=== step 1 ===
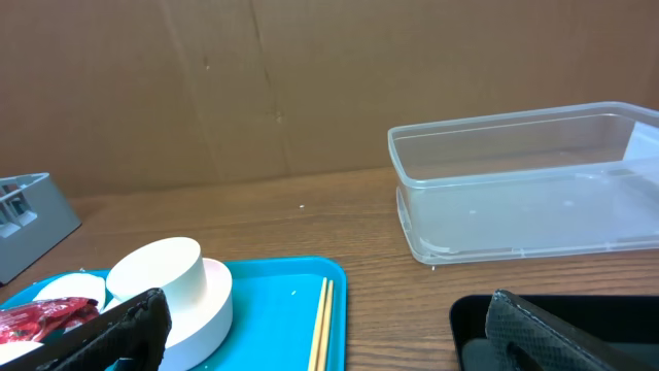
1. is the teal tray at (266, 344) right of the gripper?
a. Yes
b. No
b.
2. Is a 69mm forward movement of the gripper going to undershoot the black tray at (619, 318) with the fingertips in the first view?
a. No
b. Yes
b.
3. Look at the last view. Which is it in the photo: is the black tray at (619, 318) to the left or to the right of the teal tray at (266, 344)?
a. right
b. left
a.
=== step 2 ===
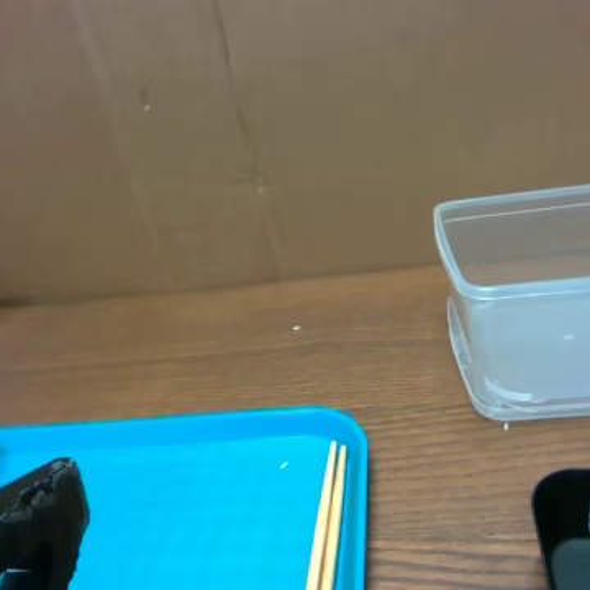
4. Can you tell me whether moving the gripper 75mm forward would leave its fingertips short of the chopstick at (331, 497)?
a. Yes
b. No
a.
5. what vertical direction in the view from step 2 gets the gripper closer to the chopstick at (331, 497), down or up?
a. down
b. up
a.
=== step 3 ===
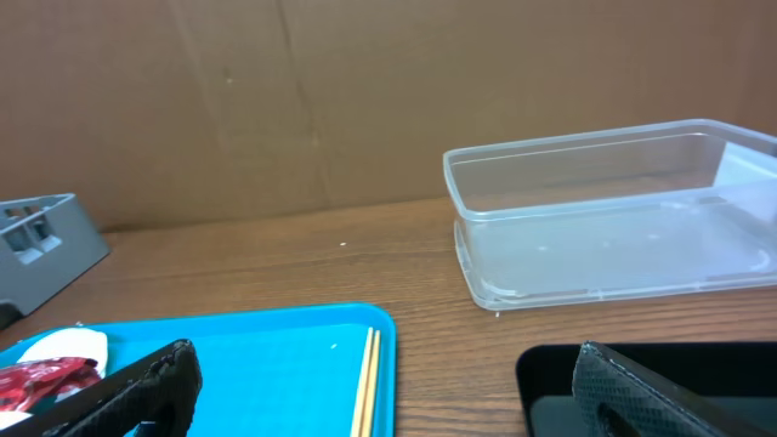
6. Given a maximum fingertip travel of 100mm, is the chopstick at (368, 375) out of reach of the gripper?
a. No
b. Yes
b.
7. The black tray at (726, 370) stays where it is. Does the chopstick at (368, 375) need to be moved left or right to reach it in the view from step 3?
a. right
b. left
a.
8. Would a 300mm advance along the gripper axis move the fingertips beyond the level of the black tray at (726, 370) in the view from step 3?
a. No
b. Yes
b.
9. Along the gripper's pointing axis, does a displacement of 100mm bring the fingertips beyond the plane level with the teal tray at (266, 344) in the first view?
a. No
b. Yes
a.
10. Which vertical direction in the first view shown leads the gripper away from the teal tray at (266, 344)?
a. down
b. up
b.
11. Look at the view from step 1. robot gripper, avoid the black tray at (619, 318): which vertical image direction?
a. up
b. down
a.
